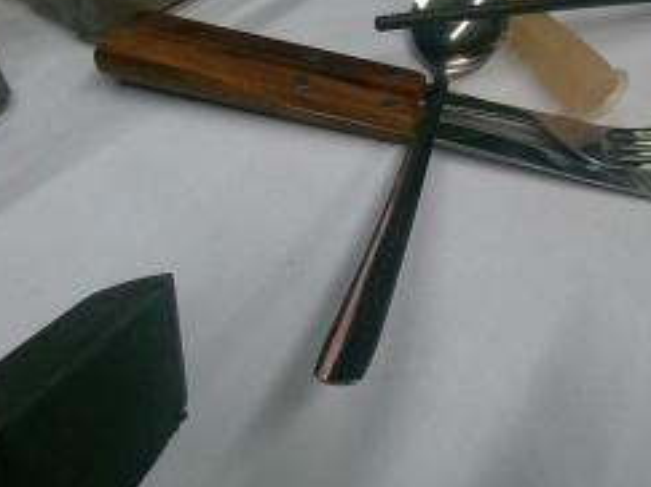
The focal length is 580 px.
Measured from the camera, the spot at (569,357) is 14 cm away.
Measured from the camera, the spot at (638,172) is 18 cm away.
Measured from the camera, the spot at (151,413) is 8 cm away.
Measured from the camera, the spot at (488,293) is 15 cm away.
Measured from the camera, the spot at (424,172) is 16 cm away.
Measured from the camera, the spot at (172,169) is 17 cm away.
